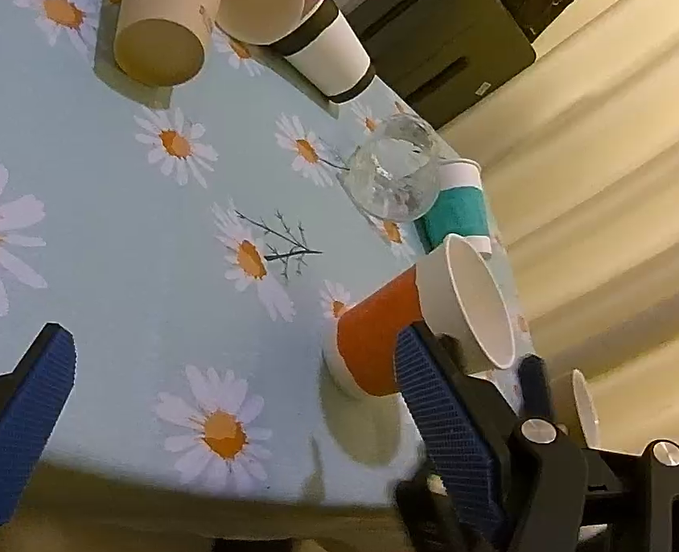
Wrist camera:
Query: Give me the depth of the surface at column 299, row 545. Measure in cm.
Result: 68.6 cm
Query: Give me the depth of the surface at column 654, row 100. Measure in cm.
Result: 104.0 cm
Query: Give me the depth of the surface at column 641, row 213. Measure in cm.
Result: 100.5 cm
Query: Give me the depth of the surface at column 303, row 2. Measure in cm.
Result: 33.8 cm
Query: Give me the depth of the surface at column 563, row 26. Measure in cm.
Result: 124.4 cm
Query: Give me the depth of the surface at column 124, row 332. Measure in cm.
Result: 18.4 cm
